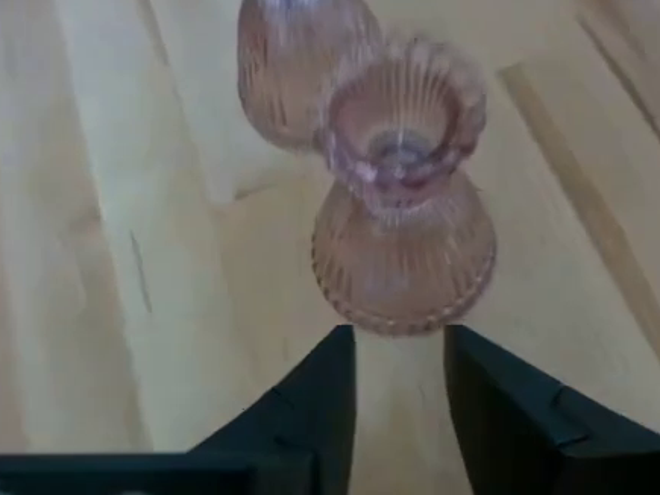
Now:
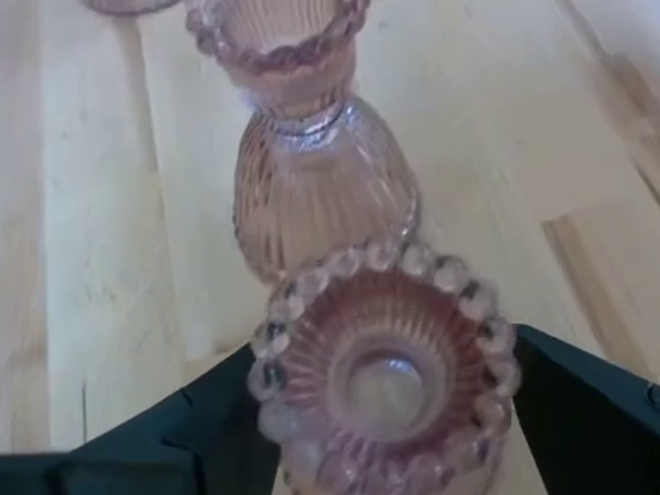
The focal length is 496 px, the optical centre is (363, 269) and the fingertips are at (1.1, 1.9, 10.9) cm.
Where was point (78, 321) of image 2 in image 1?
[120, 180]
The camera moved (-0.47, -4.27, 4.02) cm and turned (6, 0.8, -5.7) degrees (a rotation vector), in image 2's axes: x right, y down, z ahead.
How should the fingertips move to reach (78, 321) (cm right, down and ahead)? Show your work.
In image 1: (120, 180)
Lens distortion: small
With the camera's turn undone = (120, 180) rotated by (-6, -0.8, 5.7) degrees = (123, 209)
Shift in y = 209 − 321 = -112 px
Pixels from centre = 209 − 269 = -60 px
Depth = (focal length × move down − pixels from centre × move ahead) / shift = (496 × (-4.27) − (-60) × 4.02) / (-112) = (-2117.92 − (-241.2)) / (-112) = -1876.72 / (-112) = 16.8 cm
Right of the camera ≈ -9.8 cm
Down from the camera ≈ 1.8 cm
Offset = (right, down, depth) − fingertips = (-9.8, 1.8, 16.8) − (1.1, 1.9, 10.9) = (-10.9, -0.1, 5.9) cm
Would the fingertips close on that exact spot? no
